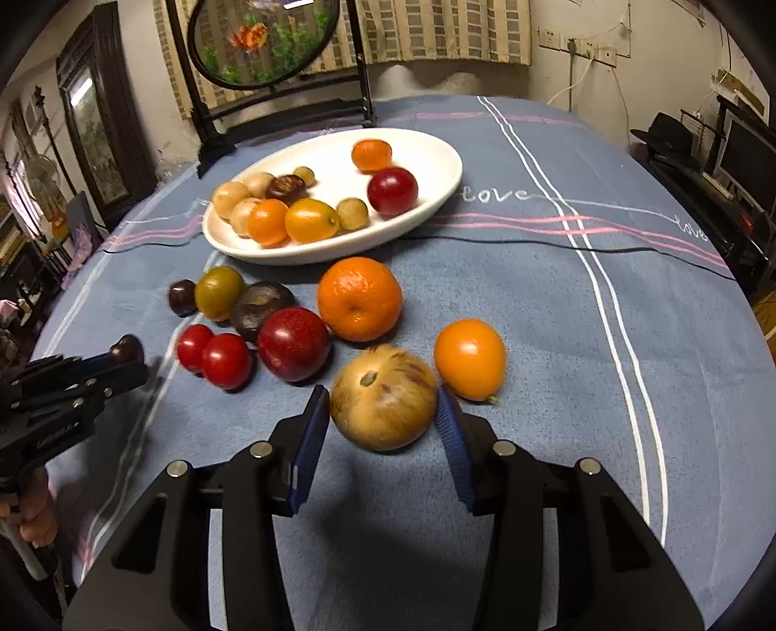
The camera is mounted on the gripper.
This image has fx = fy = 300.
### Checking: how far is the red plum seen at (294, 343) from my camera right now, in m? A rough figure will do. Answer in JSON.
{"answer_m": 0.14}

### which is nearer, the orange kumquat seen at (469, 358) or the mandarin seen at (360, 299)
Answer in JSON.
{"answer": "orange kumquat"}

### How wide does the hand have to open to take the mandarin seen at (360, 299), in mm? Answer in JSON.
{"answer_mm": 42}

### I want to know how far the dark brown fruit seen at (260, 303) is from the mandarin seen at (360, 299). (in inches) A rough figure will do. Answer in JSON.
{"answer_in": 3}

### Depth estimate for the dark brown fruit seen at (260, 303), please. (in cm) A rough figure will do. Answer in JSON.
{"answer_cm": 17}

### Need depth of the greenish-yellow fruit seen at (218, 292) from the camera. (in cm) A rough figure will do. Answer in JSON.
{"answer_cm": 18}

